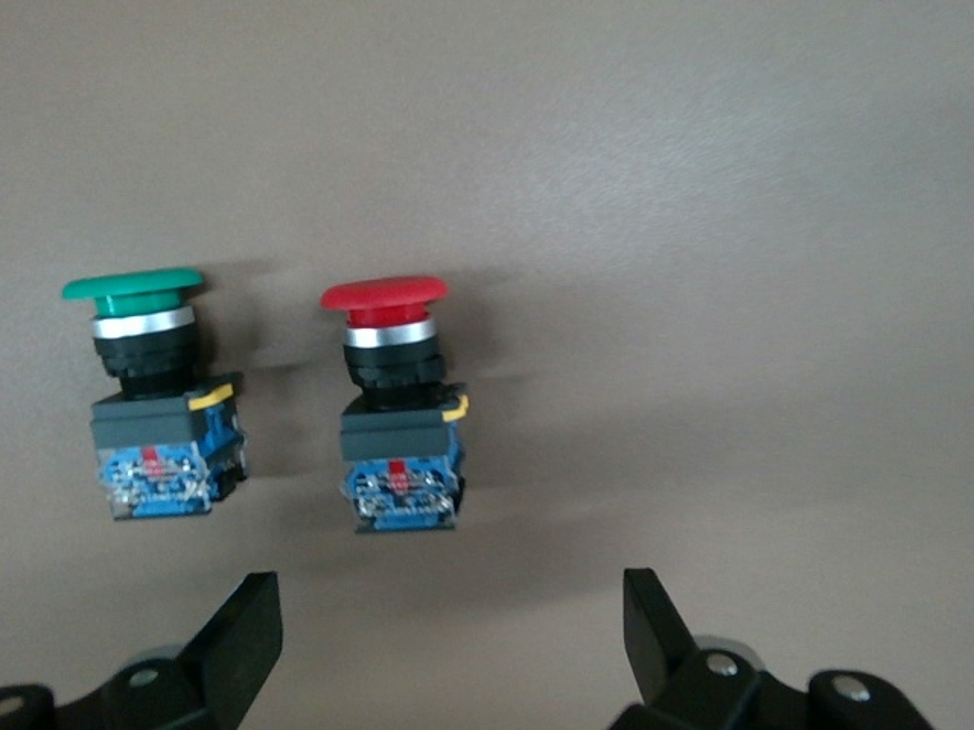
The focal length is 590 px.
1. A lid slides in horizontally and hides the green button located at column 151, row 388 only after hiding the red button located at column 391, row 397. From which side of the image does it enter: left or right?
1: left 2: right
2
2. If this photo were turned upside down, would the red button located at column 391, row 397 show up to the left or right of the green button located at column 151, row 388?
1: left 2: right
1
